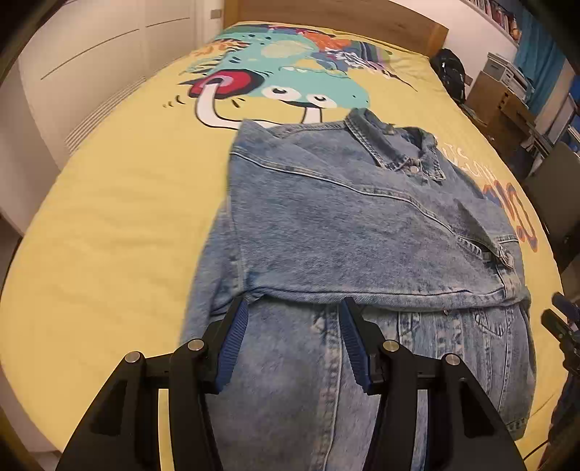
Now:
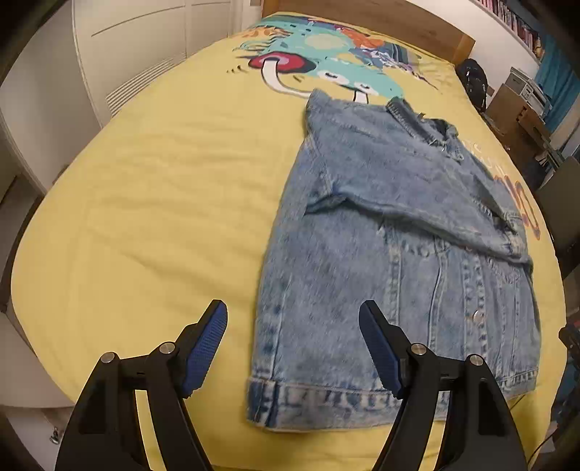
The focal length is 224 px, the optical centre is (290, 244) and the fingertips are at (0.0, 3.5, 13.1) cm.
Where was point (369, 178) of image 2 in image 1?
[302, 252]
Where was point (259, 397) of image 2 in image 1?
out of view
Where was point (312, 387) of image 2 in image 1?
out of view
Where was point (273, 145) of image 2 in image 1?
[186, 215]
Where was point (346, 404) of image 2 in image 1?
out of view
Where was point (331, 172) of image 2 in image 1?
[247, 254]
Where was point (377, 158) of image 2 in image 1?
[316, 216]
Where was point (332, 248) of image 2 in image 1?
[247, 361]
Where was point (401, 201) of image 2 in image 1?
[346, 280]
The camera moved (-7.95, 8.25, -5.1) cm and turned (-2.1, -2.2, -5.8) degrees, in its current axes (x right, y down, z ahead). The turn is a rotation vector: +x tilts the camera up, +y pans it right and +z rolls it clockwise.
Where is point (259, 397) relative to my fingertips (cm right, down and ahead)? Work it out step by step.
Match in image 1: out of view, so can't triangulate
Depth by eye ≈ 14.4 cm
Right of the camera ≈ -2.4 cm
Down from the camera ≈ 12.0 cm
Offset = (right, down, depth) − fingertips = (-2.4, 12.0, 14.4) − (0.0, 3.5, 13.1) = (-2.4, 8.5, 1.3) cm
Would the fingertips close on that exact spot? no
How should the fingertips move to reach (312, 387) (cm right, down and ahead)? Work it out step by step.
Match in image 1: out of view, so can't triangulate
Depth by eye ≈ 15.8 cm
Right of the camera ≈ 1.8 cm
Down from the camera ≈ 11.9 cm
Offset = (right, down, depth) − fingertips = (1.8, 11.9, 15.8) − (0.0, 3.5, 13.1) = (1.8, 8.4, 2.7) cm
Would the fingertips close on that exact spot? no
